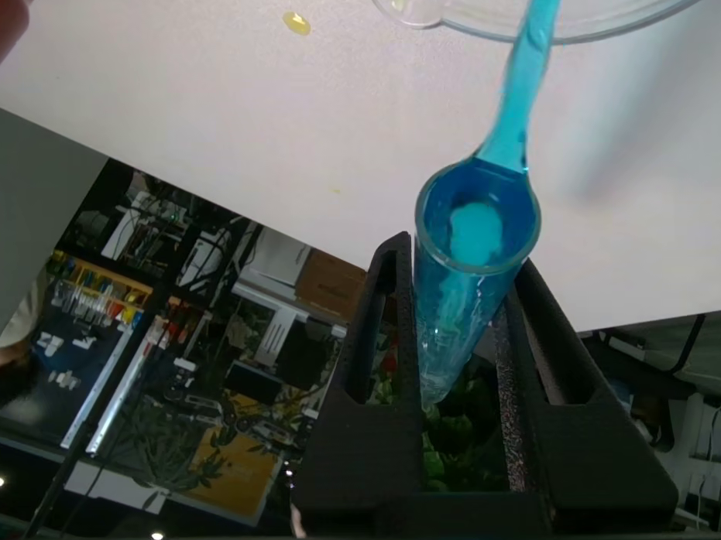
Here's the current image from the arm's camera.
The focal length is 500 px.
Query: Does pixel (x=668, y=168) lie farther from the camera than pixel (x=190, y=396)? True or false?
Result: false
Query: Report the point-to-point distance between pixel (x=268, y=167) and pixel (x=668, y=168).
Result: about 0.24m
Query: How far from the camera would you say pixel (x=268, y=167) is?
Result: about 0.34m
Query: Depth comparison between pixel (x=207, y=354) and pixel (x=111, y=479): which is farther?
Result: pixel (x=111, y=479)
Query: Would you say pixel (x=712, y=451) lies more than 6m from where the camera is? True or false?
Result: false
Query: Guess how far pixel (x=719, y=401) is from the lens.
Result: about 2.62m
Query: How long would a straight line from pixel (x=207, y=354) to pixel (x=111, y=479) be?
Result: about 1.71m
